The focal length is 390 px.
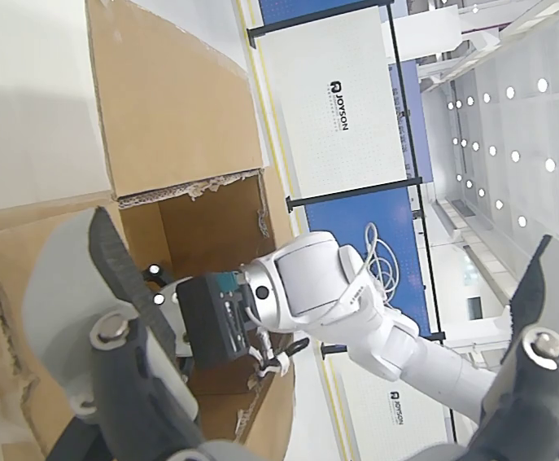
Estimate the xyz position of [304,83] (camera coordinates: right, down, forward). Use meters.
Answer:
(0.195, -1.162, 3.055)

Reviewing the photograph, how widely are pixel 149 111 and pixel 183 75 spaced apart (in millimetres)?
61

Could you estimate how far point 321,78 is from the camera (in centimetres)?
300.7

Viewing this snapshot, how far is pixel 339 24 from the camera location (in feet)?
9.369

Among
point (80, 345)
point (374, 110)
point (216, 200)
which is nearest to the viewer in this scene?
point (80, 345)

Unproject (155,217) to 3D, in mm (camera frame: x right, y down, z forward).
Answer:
(-163, -18, 545)

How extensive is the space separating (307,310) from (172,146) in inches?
8.74

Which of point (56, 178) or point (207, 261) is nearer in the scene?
point (56, 178)

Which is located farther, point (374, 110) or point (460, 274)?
point (460, 274)

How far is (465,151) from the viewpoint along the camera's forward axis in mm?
7036

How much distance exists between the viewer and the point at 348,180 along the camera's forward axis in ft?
10.546

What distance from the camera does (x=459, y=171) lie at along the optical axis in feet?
23.542

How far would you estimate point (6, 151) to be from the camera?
35.4 centimetres

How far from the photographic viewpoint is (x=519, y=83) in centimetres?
581.5

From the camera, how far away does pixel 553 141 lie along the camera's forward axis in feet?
17.316

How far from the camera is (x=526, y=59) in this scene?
218.37 inches

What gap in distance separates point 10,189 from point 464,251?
7317 mm

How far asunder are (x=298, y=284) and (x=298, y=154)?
2920 mm

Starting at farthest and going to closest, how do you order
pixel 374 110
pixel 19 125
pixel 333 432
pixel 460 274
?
pixel 460 274, pixel 333 432, pixel 374 110, pixel 19 125

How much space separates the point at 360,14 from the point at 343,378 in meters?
3.227

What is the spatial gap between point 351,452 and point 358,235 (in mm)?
2309

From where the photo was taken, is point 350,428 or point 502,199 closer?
point 350,428

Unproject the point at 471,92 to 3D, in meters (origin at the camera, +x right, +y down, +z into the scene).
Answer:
(3.573, -2.592, 6.784)
